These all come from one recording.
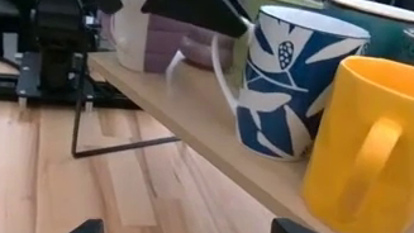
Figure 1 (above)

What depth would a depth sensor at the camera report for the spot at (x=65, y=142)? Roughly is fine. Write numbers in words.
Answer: fifty-seven centimetres
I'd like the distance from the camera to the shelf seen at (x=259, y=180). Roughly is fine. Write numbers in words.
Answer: thirty-one centimetres
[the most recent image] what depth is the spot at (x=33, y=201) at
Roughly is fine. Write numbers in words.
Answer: forty-four centimetres
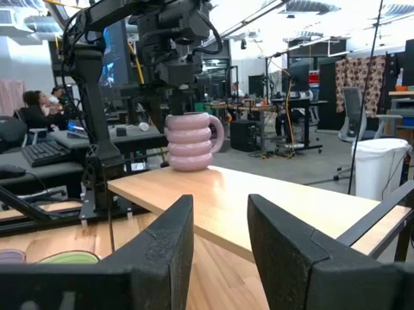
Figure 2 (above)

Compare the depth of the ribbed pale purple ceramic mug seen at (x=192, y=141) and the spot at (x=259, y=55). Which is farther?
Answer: the spot at (x=259, y=55)
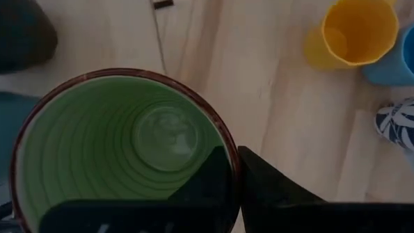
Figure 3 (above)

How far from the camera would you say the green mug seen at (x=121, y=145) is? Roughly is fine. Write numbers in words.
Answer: sixteen centimetres
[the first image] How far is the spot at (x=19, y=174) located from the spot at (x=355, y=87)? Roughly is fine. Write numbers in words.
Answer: forty centimetres
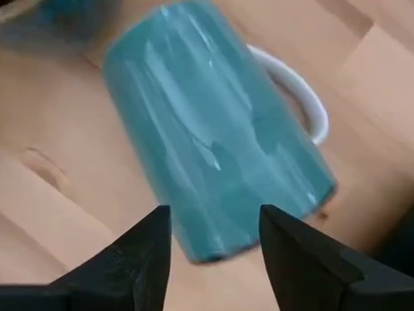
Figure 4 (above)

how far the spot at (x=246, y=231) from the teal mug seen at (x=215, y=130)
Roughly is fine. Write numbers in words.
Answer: five centimetres
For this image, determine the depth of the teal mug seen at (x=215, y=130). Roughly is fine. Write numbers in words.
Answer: fourteen centimetres
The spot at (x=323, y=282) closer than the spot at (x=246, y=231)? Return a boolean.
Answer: true
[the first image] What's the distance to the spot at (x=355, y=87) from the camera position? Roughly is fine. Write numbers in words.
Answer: twenty-five centimetres
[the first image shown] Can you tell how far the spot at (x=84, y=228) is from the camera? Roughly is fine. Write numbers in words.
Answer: nine centimetres
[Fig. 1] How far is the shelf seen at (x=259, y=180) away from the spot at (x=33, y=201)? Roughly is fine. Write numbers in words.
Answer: twenty-seven centimetres
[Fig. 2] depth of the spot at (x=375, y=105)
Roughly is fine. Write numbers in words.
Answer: five hundred five centimetres
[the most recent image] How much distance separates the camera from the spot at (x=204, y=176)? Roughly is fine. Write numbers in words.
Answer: fourteen centimetres
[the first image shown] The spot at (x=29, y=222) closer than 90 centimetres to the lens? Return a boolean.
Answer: true
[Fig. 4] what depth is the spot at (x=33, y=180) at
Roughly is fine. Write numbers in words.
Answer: twenty-three centimetres
